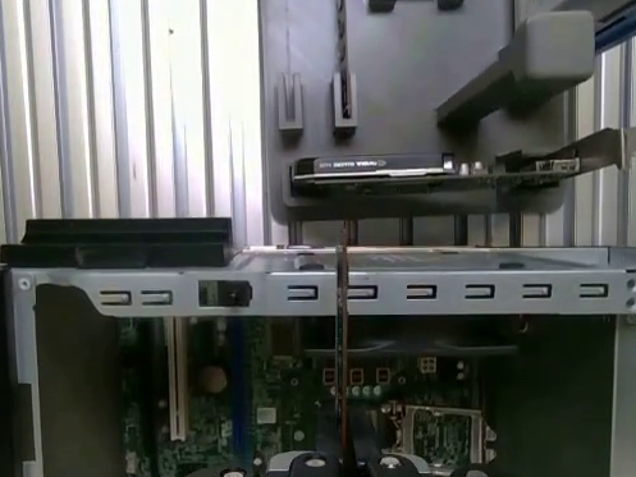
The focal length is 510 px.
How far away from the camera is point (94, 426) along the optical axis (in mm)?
300

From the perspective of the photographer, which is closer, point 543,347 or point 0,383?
point 0,383

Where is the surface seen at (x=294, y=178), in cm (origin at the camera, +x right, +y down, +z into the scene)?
(-1.3, -3.3, 28.5)

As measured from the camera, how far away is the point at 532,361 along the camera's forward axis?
0.28 metres

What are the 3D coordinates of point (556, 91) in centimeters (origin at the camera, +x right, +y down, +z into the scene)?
(10.8, -6.7, 23.5)

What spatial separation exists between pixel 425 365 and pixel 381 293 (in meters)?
0.17

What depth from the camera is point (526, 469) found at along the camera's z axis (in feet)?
0.94

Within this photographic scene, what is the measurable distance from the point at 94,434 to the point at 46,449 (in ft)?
0.18

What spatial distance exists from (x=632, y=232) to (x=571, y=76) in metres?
0.20

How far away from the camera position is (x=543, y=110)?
13.96 inches

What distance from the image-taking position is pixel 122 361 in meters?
0.34

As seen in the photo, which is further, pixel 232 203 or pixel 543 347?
pixel 232 203

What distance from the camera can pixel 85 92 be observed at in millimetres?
346

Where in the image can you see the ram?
[342,342]

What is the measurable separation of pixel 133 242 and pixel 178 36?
0.20 m

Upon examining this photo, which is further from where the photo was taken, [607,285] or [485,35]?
[485,35]

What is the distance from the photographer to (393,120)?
347 millimetres

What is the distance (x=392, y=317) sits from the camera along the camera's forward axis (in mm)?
205
